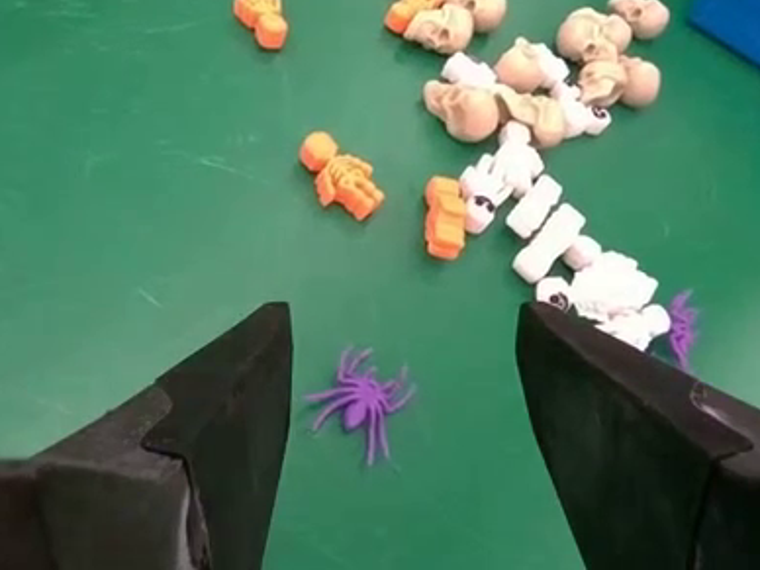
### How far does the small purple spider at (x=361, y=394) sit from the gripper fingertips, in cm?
8.0 cm.

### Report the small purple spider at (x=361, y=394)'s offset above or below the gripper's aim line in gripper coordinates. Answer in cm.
Down: 5.4 cm.

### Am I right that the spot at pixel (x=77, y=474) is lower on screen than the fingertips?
Yes.

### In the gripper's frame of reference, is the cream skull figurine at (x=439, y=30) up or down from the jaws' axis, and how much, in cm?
Up: 4.0 cm.

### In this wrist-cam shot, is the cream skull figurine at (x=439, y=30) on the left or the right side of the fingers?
Right.

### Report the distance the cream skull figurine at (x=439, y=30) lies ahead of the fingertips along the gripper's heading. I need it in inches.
7.0 in.

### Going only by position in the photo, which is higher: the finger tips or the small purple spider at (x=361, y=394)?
The finger tips.

